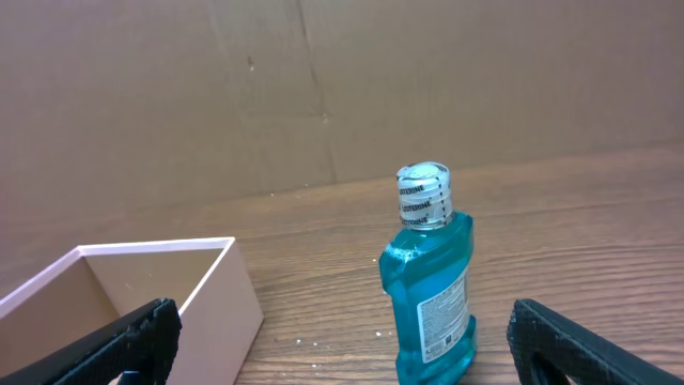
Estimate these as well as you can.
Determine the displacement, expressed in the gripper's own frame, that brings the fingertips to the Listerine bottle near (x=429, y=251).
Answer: Right 2.1in; down 1.8in; forward 3.9in
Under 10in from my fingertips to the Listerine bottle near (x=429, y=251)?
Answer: Yes
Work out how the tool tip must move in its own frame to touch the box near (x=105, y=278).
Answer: Left 10.1in; down 6.8in; forward 9.0in
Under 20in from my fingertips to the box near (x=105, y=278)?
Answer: Yes
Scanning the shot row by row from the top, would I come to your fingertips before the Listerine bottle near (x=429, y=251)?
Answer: No
